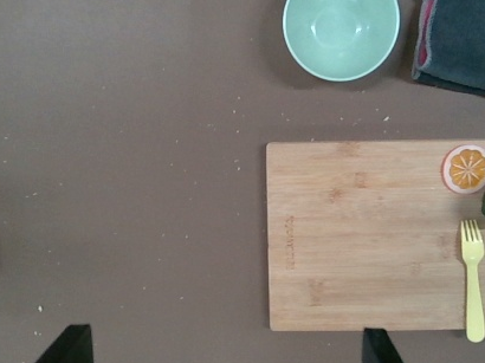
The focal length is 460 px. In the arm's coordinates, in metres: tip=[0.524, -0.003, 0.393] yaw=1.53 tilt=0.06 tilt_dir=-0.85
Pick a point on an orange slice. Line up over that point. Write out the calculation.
Orange slice: at (467, 164)
Going straight down, the gripper lands at: (263, 170)
Offset right in the image ≈ 0.236 m
Offset up in the image ≈ 0.007 m
Image right, in the arm's axes = (cos(yaw), sin(yaw)) = (cos(1.53), sin(1.53)) = (0.041, 0.999)
Image up, in the arm's axes = (-sin(yaw), cos(yaw)) = (-0.999, 0.041)
Move = offset right × image right + offset up × image up = 0.236 × (0.041, 0.999) + 0.007 × (-0.999, 0.041) = (0.003, 0.236) m
Goal = tip + move = (0.524, -0.003) + (0.003, 0.236) = (0.527, 0.233) m
Length of the move = √(0.003² + 0.236²) = 0.236 m
Lined up to begin with (within 0.02 m)? 0.236 ≥ 0.02, so no
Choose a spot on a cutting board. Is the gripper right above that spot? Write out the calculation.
Cutting board: at (366, 250)
Going straight down, the gripper lands at: (263, 170)
Offset right in the image ≈ 0.122 m
Offset up in the image ≈ -0.097 m
Image right, in the arm's axes = (cos(yaw), sin(yaw)) = (cos(1.53), sin(1.53)) = (0.041, 0.999)
Image up, in the arm's axes = (-sin(yaw), cos(yaw)) = (-0.999, 0.041)
Move = offset right × image right + offset up × image up = 0.122 × (0.041, 0.999) + (-0.097) × (-0.999, 0.041) = (0.102, 0.118) m
Goal = tip + move = (0.524, -0.003) + (0.102, 0.118) = (0.626, 0.115) m
Length of the move = √(0.102² + 0.118²) = 0.156 m
Lined up (within 0.02 m)? 0.156 ≥ 0.02, so no
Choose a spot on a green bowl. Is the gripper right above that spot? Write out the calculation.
Green bowl: at (342, 17)
Going straight down, the gripper lands at: (263, 170)
Offset right in the image ≈ 0.090 m
Offset up in the image ≈ 0.174 m
Image right, in the arm's axes = (cos(yaw), sin(yaw)) = (cos(1.53), sin(1.53)) = (0.041, 0.999)
Image up, in the arm's axes = (-sin(yaw), cos(yaw)) = (-0.999, 0.041)
Move = offset right × image right + offset up × image up = 0.090 × (0.041, 0.999) + 0.174 × (-0.999, 0.041) = (-0.170, 0.097) m
Goal = tip + move = (0.524, -0.003) + (-0.170, 0.097) = (0.354, 0.094) m
Length of the move = √((-0.170)² + 0.097²) = 0.196 m
Lined up (within 0.02 m)? 0.196 ≥ 0.02, so no
